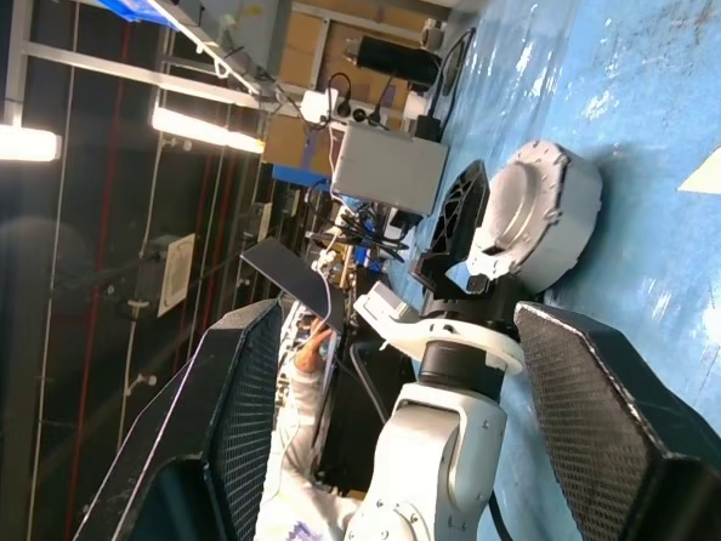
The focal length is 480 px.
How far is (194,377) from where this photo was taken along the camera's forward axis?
0.07 m

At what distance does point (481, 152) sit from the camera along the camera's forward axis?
0.58m

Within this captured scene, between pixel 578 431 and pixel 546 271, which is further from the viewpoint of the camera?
pixel 546 271

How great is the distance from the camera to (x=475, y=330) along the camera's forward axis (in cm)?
25.1

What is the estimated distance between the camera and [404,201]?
0.81 metres

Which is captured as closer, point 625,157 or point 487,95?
point 625,157

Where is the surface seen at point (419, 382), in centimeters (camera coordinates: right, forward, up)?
(3.4, 27.3, -6.5)

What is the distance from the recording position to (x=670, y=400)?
65mm

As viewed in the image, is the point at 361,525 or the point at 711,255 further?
the point at 361,525

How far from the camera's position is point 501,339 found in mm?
248

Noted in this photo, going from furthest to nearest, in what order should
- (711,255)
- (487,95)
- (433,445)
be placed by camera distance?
(487,95) > (433,445) > (711,255)

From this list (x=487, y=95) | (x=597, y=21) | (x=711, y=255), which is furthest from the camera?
(x=487, y=95)

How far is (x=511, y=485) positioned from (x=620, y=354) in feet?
0.80

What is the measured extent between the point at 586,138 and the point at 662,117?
74mm

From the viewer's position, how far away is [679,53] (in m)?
0.23

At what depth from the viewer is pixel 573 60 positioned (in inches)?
14.15

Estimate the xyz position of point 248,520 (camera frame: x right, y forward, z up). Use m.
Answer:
(-0.017, 0.073, -0.039)

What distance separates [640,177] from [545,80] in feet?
0.69

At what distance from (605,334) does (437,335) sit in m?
0.19

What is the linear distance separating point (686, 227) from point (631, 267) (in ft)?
0.11

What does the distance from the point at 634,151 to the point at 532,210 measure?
58 millimetres

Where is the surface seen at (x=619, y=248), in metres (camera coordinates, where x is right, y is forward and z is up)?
(0.129, 0.240, 0.011)

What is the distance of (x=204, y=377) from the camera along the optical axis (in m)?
0.07
